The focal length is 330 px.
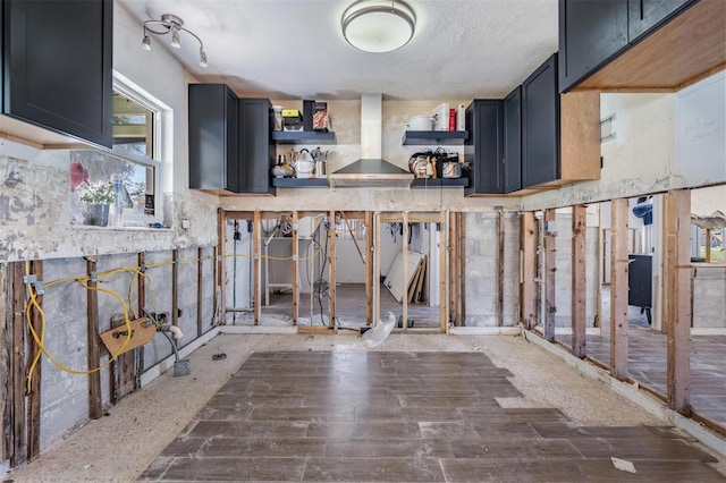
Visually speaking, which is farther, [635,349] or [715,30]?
[635,349]

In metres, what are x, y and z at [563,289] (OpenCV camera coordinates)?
(2.79, 0.67, 4.64)

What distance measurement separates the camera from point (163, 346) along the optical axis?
3369mm

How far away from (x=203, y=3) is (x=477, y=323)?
4.59m

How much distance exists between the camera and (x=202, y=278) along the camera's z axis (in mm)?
4117

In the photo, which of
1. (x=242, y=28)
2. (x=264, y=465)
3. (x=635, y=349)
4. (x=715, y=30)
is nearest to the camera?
(x=715, y=30)

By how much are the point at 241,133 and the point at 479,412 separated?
3.88 metres

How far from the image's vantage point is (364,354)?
378 centimetres

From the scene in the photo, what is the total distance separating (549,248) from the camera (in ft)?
12.7

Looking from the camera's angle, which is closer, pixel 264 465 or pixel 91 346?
pixel 264 465

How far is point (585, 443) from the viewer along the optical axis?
2.20m

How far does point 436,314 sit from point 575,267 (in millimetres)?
2583

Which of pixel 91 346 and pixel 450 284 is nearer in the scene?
pixel 91 346

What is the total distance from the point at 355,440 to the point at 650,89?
287 cm

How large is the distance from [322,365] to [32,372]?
2204 millimetres

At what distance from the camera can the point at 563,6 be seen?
1903 mm

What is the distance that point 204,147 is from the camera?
148 inches

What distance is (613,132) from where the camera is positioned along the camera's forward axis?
287 cm

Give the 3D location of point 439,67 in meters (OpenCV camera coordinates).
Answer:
(0.82, -1.87, 3.57)

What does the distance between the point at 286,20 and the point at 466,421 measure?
3.47 m

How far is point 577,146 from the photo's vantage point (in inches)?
118

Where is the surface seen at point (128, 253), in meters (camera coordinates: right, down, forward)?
(-1.96, 0.10, 2.78)

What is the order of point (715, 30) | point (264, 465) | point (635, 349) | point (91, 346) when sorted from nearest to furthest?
point (715, 30)
point (264, 465)
point (91, 346)
point (635, 349)
